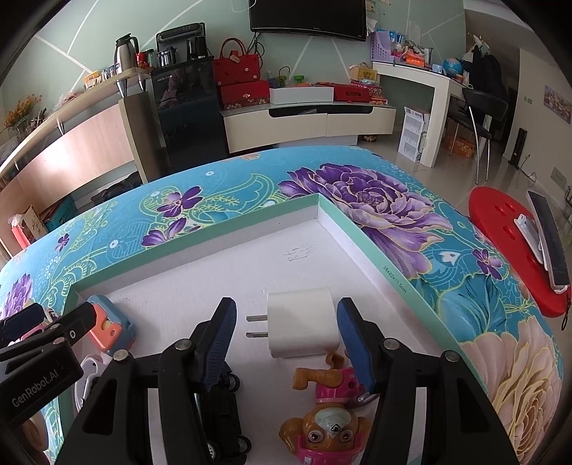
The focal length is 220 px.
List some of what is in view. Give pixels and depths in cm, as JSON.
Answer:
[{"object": "white plug adapter", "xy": [304, 321], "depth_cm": 11.7}]

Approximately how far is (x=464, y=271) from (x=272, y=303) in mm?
190

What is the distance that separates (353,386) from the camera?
9.4 centimetres

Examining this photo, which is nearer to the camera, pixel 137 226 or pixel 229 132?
pixel 137 226

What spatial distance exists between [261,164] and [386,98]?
1902mm

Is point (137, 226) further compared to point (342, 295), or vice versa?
point (137, 226)

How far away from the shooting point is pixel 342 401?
89 millimetres

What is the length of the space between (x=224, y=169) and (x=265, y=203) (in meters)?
0.116

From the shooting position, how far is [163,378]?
53 millimetres

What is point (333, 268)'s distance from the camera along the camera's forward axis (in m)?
0.184

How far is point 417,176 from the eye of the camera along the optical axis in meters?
1.207

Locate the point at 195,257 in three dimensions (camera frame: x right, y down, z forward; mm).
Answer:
(-86, 10, 197)

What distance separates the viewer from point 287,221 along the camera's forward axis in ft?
0.718

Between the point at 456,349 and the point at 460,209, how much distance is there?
1.354m

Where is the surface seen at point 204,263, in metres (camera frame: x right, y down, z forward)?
(-0.075, 0.016, 0.195)

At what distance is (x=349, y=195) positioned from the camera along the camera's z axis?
0.845 feet

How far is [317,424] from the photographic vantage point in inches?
3.04

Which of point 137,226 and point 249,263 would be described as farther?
point 137,226
